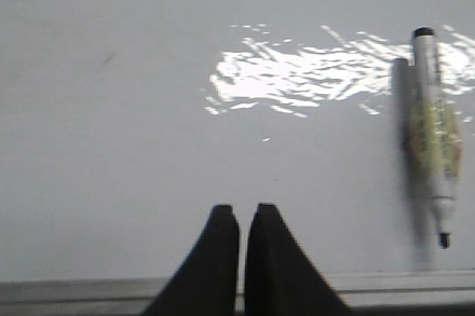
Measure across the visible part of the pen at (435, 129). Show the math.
True span ≈ 12.3 cm
Opposite edges: (431, 29), (440, 243)
Apparent span = √((440 − 431)² + (243 − 29)²) = 214 px
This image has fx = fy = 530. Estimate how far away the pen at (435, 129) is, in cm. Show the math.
Depth = focal length × true span / apparent span = 530 × 12.3 / 214 = 30.5 cm
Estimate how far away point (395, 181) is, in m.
0.306
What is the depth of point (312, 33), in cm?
34.0
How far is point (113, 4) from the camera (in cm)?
33.4
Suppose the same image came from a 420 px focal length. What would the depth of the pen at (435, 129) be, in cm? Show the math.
Depth = focal length × true span / apparent span = 420 × 12.3 / 214 = 24.1 cm
